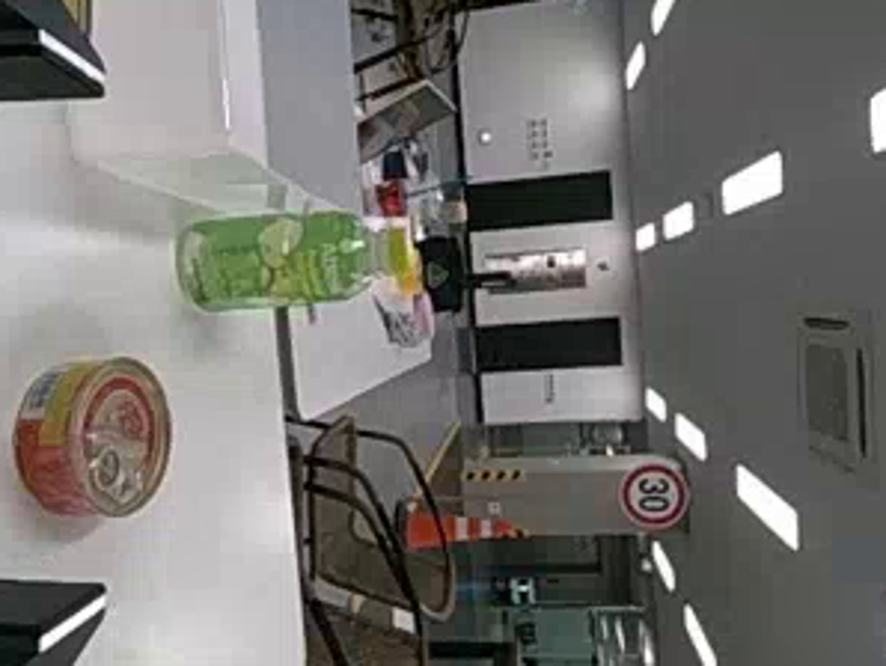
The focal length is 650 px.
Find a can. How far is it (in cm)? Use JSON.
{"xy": [93, 438], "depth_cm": 29.2}
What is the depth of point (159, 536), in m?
0.384
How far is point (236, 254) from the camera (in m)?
0.419
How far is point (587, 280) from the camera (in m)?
7.764
